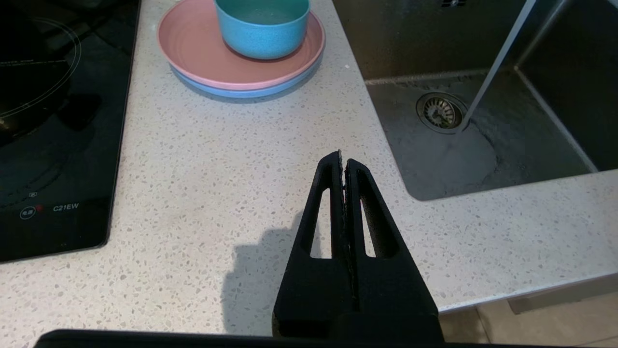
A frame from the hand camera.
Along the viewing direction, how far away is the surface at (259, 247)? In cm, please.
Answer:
25.3 cm
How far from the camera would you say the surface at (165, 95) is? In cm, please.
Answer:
33.3 cm
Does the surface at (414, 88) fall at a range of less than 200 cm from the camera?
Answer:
yep
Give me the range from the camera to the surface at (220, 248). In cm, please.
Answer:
25.0 cm
